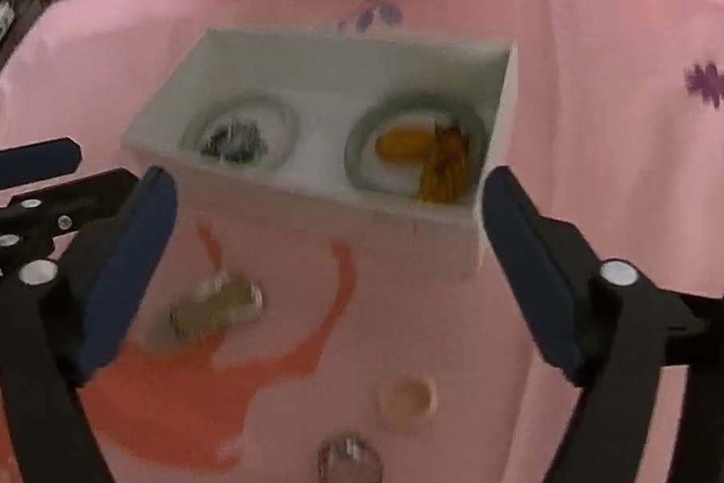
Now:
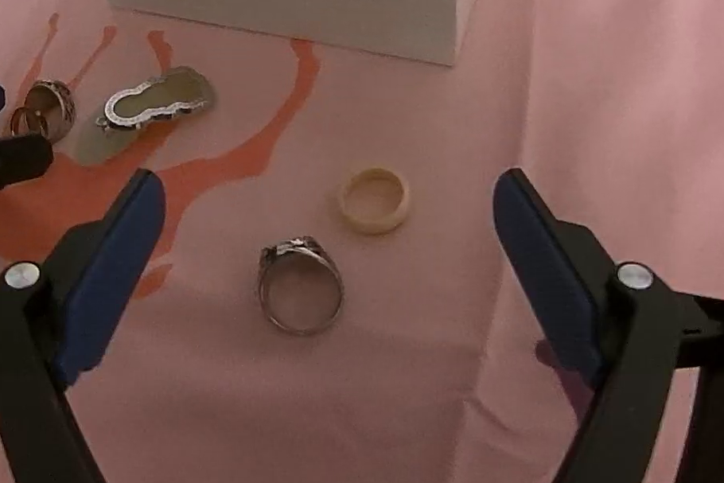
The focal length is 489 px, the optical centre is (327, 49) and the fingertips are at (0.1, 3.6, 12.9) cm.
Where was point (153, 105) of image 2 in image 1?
[212, 308]
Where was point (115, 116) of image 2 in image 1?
[180, 316]
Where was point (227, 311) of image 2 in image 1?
out of view
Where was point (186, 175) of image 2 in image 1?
[248, 372]
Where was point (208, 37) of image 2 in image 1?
[253, 236]
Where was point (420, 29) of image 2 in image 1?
[449, 242]
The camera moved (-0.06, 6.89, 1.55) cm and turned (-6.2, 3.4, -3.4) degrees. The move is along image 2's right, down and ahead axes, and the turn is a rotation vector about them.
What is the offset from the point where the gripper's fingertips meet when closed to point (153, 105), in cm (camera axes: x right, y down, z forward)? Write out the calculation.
Same point in image 1: (212, 308)
Lens distortion: too large to triangulate
Estimated depth ≈ 17.7 cm
Right of the camera ≈ -6.6 cm
Down from the camera ≈ 2.1 cm
Offset = (right, down, depth) - fingertips = (-6.6, 2.1, 17.7) - (0.1, 3.6, 12.9) = (-6.7, -1.5, 4.8) cm
Between the fingers? no
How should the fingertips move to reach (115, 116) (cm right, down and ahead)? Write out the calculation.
Same point in image 1: (180, 316)
Lens distortion: too large to triangulate
Estimated depth ≈ 17.1 cm
Right of the camera ≈ -8.0 cm
Down from the camera ≈ 2.5 cm
Offset = (right, down, depth) - fingertips = (-8.0, 2.5, 17.1) - (0.1, 3.6, 12.9) = (-8.1, -1.1, 4.2) cm
Between the fingers? no
